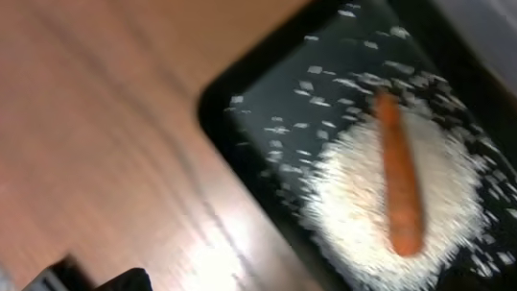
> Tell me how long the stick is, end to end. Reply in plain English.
Estimated 12.4 cm.
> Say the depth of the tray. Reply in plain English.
About 26.3 cm.
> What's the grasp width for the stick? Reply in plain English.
Somewhere near 2.3 cm.
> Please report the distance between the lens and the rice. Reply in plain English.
About 25.8 cm.
